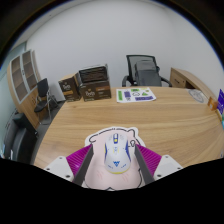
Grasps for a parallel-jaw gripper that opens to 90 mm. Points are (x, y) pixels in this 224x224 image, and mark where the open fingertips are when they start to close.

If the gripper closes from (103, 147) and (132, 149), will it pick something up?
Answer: Yes

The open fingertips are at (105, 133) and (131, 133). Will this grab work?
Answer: No

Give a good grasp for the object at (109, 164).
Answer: [[101, 153], [133, 153]]

